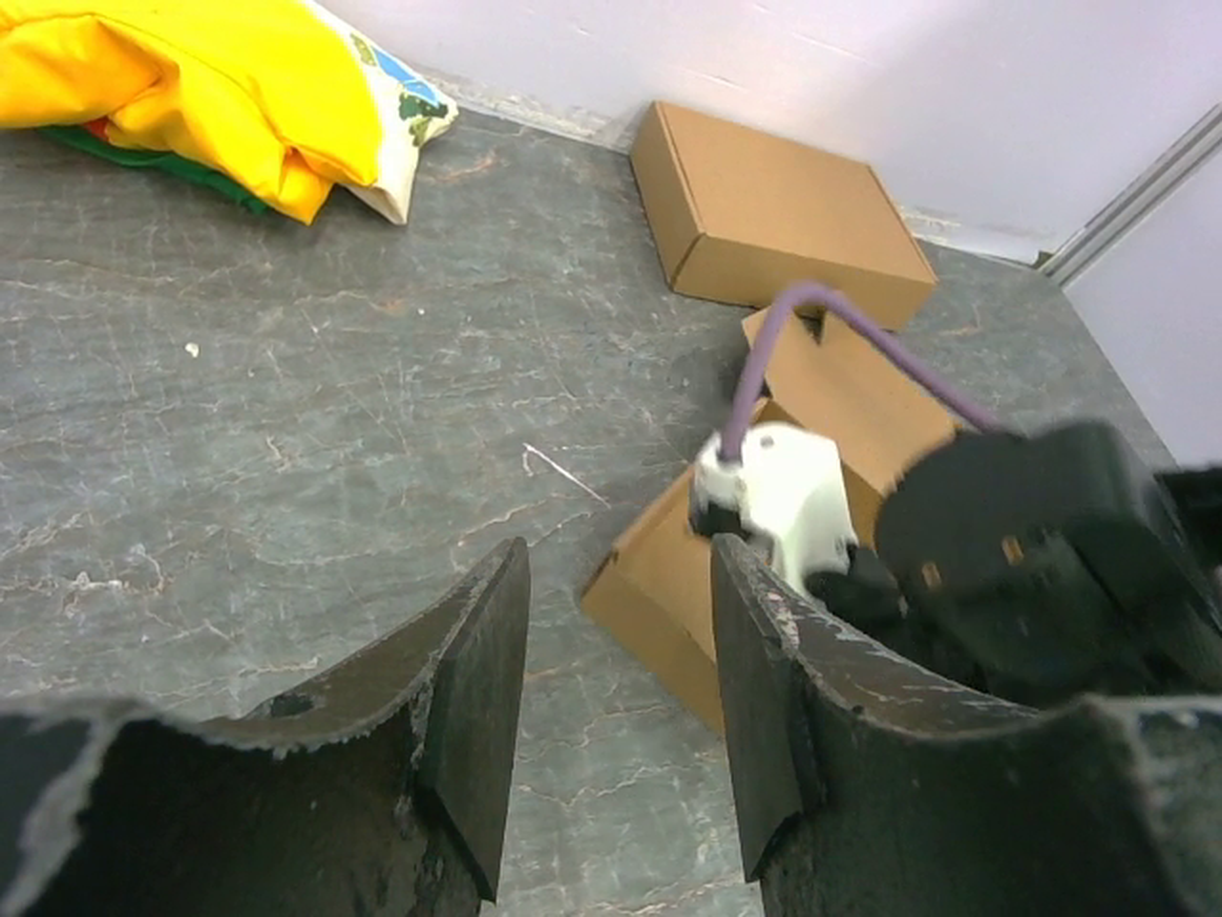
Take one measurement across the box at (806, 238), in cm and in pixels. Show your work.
Real size: about 28.8 cm
Endpoints: (640, 187), (935, 278)
Size in pixels = sqrt((935 - 640)^2 + (278 - 187)^2) = 309 px
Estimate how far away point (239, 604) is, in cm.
36.0
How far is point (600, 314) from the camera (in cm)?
58.2
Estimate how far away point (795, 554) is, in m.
0.280
